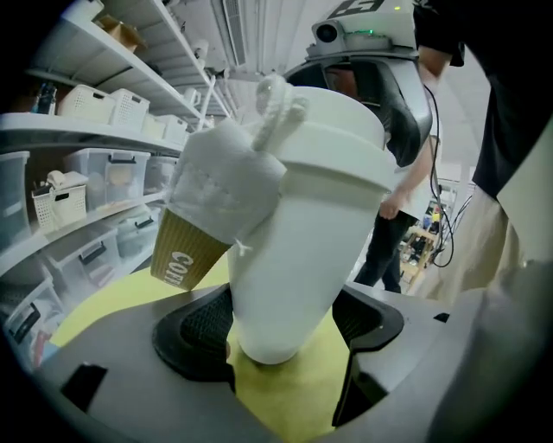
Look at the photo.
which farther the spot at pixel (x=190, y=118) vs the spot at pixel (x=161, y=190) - the spot at pixel (x=190, y=118)
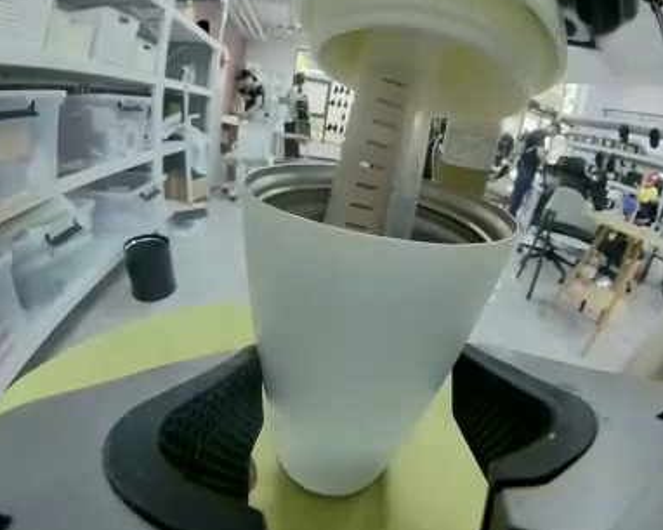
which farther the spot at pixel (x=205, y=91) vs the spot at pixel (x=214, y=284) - the spot at pixel (x=205, y=91)
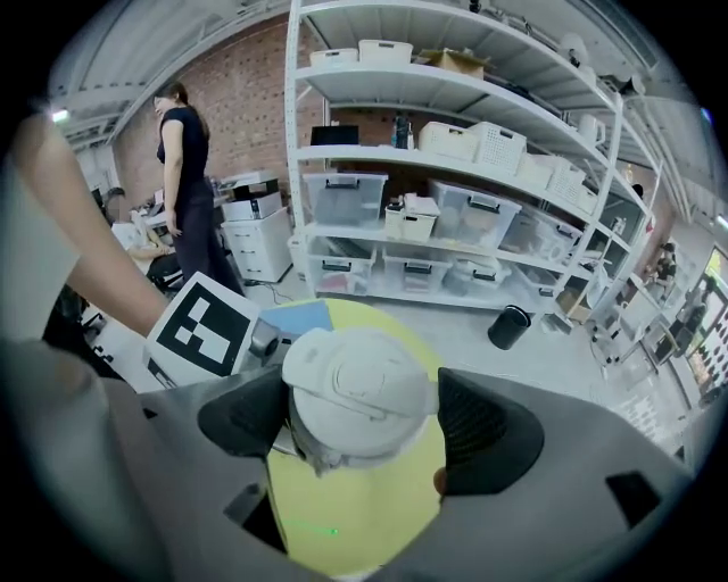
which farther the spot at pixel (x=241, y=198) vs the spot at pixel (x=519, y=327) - the spot at pixel (x=241, y=198)
